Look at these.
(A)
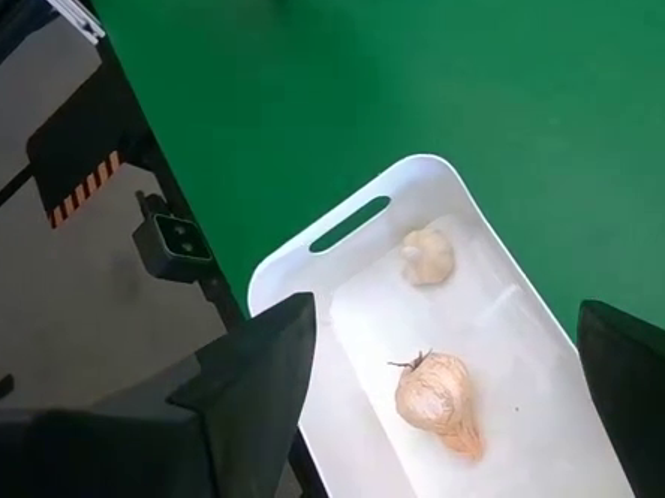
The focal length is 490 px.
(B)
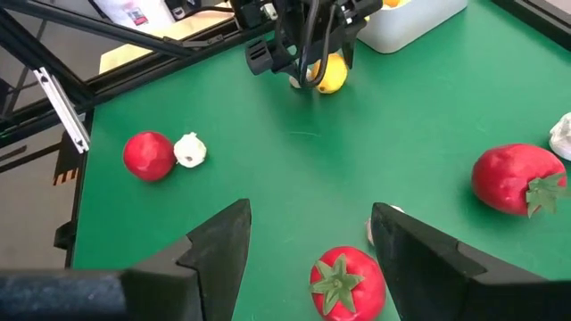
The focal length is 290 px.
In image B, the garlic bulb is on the left.
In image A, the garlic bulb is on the right.
